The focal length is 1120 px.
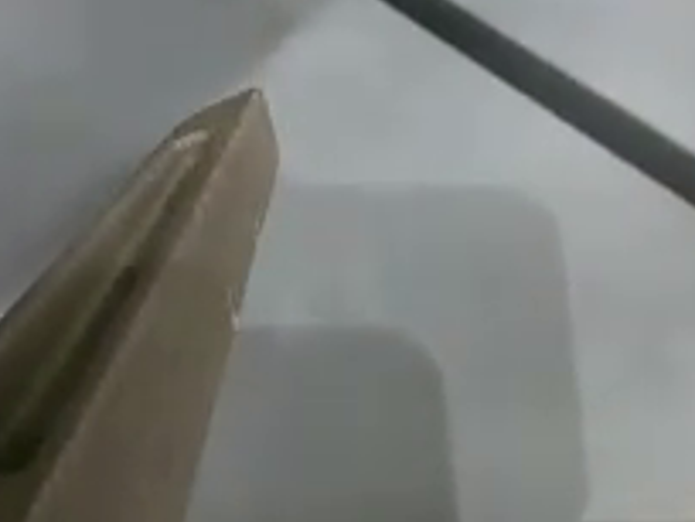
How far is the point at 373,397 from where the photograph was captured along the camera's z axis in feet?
0.462

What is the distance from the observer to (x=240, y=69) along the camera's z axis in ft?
0.541

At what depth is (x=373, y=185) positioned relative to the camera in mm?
153

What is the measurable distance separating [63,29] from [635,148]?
0.272ft

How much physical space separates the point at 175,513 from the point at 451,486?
4.0cm

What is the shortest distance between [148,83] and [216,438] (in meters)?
0.053

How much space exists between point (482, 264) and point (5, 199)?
62 mm

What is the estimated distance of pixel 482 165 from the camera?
15.2 cm

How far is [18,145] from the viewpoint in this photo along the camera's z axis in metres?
0.165

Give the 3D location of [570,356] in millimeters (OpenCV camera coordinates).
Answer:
(27, 12, 139)

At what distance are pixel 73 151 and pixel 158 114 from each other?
0.038ft

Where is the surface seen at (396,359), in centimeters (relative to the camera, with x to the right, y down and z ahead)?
(0.6, 1.2, 14.2)

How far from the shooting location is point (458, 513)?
0.133 meters

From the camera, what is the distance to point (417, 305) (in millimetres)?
145

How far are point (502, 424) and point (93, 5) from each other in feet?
0.285

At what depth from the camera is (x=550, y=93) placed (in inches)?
6.20

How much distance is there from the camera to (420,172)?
0.153 m

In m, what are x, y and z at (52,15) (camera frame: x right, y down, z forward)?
(-0.041, -0.035, 0.174)
